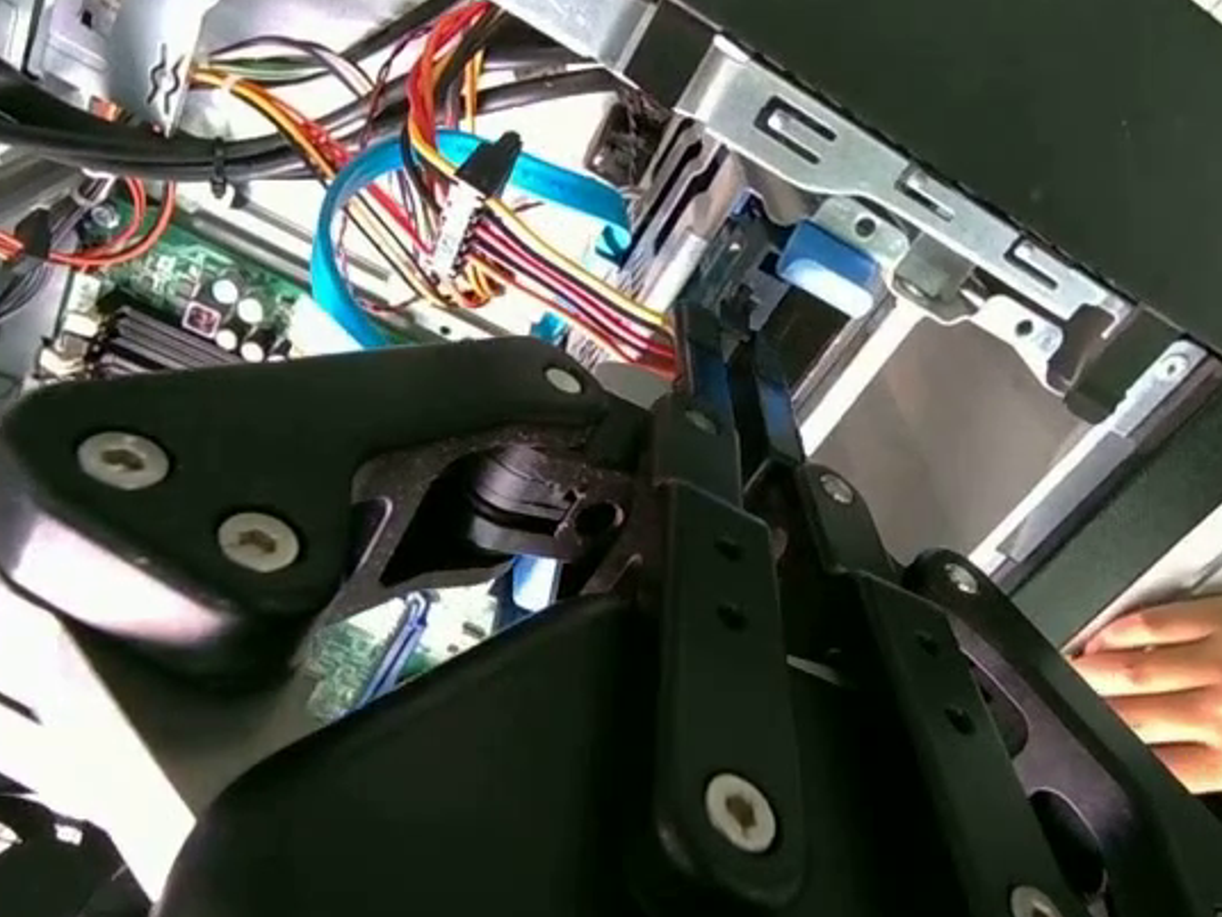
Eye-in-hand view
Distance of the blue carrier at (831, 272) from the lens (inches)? About 5.9 in.
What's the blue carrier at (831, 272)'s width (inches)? About 0.4 in, judging by the image.
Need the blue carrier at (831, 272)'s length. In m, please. It comes to about 0.018 m.
